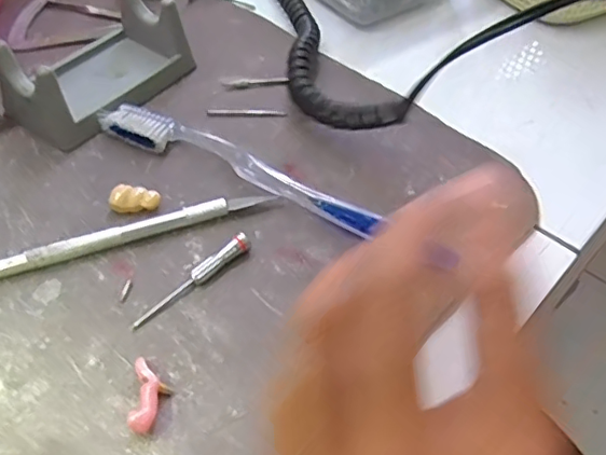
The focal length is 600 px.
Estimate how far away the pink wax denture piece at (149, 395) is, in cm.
21.9
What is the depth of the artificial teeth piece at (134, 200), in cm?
28.0
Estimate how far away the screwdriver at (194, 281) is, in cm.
25.2
